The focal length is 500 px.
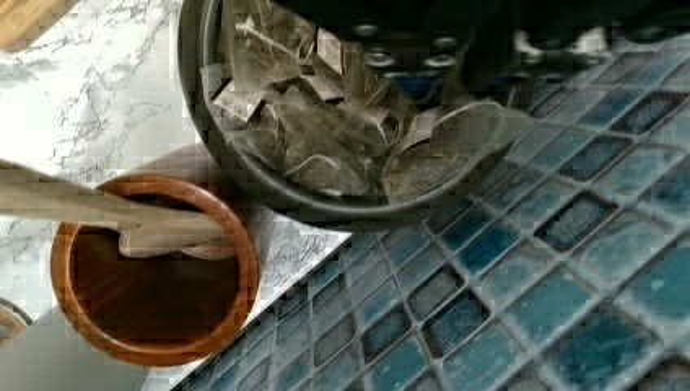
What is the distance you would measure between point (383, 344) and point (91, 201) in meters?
0.15

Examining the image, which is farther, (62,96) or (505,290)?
(62,96)

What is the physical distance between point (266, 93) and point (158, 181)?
59mm

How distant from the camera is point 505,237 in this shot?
24.6 centimetres

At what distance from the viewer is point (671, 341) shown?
14.1 centimetres

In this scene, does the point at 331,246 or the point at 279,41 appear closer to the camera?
the point at 279,41

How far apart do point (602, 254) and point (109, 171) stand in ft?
1.02

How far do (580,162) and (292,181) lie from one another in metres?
0.14

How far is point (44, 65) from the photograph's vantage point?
0.33m

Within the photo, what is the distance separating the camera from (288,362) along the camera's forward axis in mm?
315

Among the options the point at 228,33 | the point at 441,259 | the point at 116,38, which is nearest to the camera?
the point at 228,33

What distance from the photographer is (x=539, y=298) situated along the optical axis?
0.19m

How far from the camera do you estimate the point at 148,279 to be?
11.39 inches

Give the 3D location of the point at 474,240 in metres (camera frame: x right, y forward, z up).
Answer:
(0.064, 0.265, -0.026)

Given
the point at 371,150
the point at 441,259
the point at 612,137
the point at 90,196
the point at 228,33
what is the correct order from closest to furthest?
the point at 90,196, the point at 228,33, the point at 371,150, the point at 612,137, the point at 441,259

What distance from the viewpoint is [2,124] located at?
1.115 feet

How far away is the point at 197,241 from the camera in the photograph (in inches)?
10.50

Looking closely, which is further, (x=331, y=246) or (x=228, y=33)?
(x=331, y=246)

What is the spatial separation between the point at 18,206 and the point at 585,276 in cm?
18.9

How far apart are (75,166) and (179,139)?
0.243ft

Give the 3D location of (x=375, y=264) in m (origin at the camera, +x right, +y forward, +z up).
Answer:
(0.015, 0.334, -0.049)

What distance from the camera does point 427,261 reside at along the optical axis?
0.28 m

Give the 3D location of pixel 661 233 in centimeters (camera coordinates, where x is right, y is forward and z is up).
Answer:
(10.7, 17.5, -1.5)
